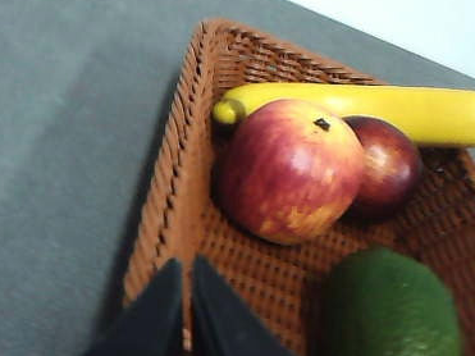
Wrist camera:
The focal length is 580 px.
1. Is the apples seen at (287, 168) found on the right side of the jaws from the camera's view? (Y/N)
Y
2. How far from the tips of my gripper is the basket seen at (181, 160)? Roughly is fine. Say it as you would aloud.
thirteen centimetres
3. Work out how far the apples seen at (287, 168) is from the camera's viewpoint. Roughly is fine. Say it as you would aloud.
twenty-eight centimetres
